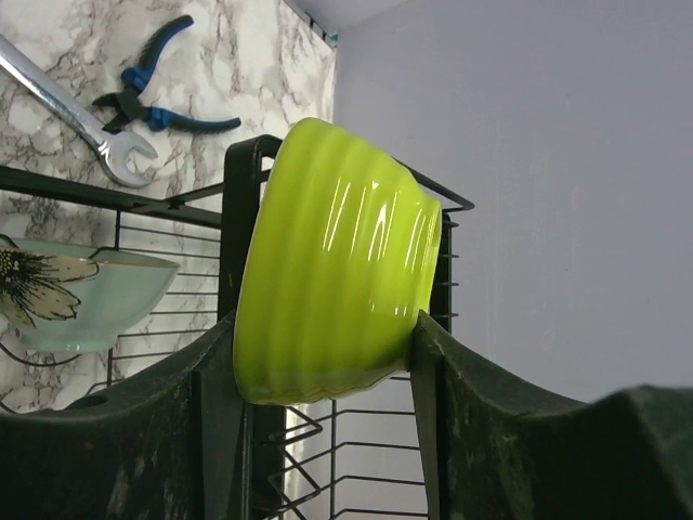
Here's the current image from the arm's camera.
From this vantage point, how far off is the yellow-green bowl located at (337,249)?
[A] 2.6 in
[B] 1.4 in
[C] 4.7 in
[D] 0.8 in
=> C
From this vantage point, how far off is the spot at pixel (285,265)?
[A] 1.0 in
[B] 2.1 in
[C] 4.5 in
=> C
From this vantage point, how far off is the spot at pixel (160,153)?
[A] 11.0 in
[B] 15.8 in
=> B
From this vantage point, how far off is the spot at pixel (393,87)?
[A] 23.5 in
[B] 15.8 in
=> A
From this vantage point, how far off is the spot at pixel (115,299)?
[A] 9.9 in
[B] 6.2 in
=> A
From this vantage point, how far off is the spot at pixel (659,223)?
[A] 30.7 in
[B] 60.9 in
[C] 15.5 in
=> C
